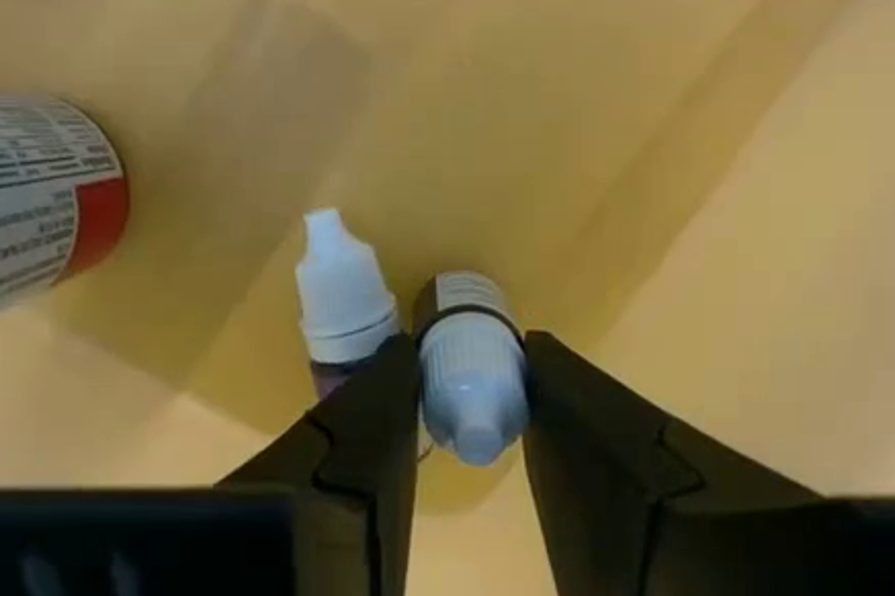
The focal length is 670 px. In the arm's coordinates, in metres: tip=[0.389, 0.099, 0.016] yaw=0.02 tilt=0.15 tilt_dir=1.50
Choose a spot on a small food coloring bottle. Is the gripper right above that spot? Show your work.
Small food coloring bottle: at (470, 386)
Where the gripper would land: (476, 368)
Gap right in the image ≈ -0.003 m
Gap up in the image ≈ 0.005 m (measured in the arm's xy plane; from this camera angle, the point appears below the landing spot)
Image right, in the arm's axes = (cos(yaw), sin(yaw)) = (cos(0.02), sin(0.02)) = (1.000, 0.020)
Image up, in the arm's axes = (-sin(yaw), cos(yaw)) = (-0.020, 1.000)
Move = gap right · image right + gap up · image up = -0.003 · (1.000, 0.020) + 0.005 · (-0.020, 1.000) = (-0.003, 0.005) m
New position = tip + move = (0.389, 0.099) + (-0.003, 0.005) = (0.386, 0.104) m
Length of the move = √((-0.003)² + 0.005²) = 0.006 m
Lined up (within 0.02 m)? 0.006 < 0.02, so yes
